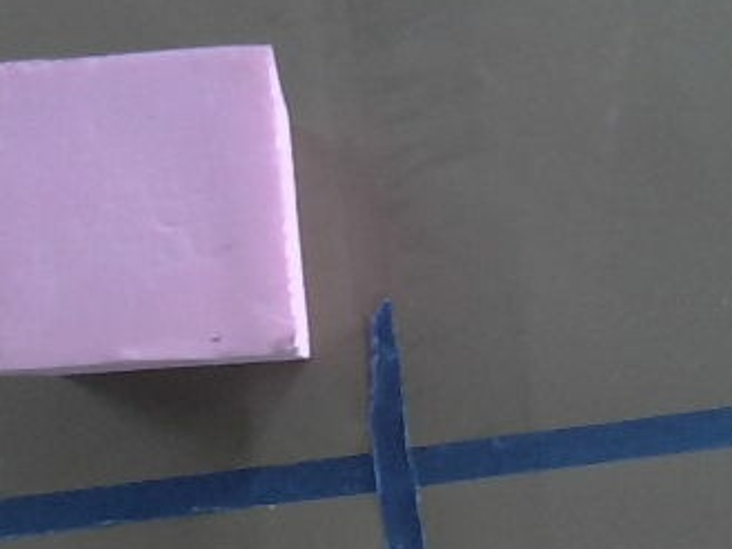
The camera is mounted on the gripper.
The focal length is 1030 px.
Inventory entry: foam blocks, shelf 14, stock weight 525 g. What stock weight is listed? The listed stock weight is 525 g.
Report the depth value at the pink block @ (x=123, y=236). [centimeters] About 19.6 centimetres
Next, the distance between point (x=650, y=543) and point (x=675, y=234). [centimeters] About 7.6 centimetres
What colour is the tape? Dark blue.
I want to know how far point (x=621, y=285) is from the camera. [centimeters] About 25.7 centimetres
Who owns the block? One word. I can't tell from the photo.
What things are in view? A pink block and crossing strips of blue tape on a grey-brown surface.
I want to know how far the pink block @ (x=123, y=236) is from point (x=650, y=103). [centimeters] About 13.9 centimetres
